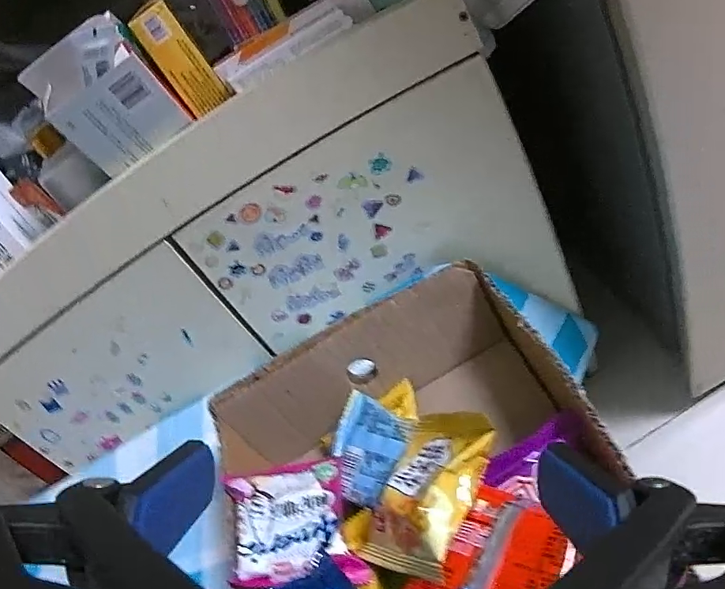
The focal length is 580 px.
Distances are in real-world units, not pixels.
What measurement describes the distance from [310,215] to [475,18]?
7.62 inches

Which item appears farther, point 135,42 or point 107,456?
point 107,456

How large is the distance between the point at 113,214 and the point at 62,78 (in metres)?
0.11

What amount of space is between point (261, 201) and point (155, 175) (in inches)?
3.16

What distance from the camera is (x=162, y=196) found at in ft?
1.32

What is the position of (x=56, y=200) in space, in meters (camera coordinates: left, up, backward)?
(0.236, 0.074, -0.407)

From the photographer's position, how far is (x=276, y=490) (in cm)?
31.4

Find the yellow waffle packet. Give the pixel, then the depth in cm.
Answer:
(423, 512), 24.3 cm

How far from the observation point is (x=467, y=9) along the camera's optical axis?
14.72 inches

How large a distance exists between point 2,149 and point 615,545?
52.8 centimetres

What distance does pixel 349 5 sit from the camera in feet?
1.25

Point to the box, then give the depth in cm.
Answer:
[415,342], 37.2 cm

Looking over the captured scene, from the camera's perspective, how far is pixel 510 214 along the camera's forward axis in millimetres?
479

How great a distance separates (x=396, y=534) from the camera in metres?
0.26

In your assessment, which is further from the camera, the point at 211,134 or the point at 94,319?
the point at 94,319

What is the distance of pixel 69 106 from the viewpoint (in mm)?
337

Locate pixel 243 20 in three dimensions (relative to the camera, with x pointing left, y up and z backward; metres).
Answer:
(0.093, 0.213, -0.417)

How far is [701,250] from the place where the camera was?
41.6 centimetres

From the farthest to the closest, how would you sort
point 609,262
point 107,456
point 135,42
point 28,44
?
point 609,262 > point 107,456 > point 28,44 > point 135,42
